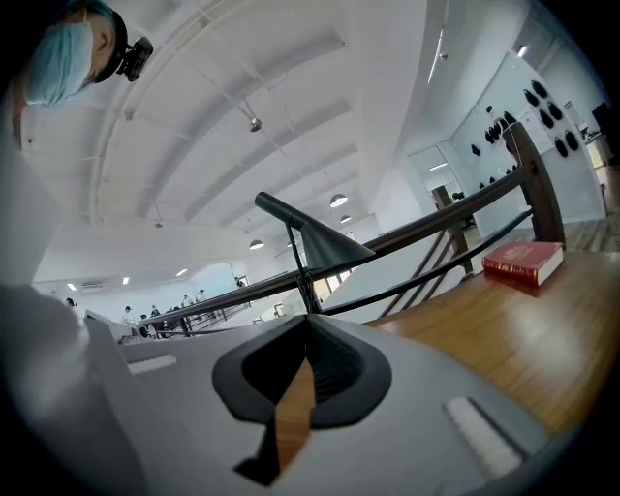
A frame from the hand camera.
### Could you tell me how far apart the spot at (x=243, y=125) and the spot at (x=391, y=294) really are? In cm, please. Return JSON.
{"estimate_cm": 334.4}

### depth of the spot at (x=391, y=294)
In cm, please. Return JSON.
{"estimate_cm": 58.7}

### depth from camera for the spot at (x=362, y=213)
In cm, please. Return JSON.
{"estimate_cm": 645.1}

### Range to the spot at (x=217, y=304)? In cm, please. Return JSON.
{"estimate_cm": 82.5}

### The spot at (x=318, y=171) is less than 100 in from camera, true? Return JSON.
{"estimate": false}

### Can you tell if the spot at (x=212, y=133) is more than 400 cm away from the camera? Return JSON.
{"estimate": false}

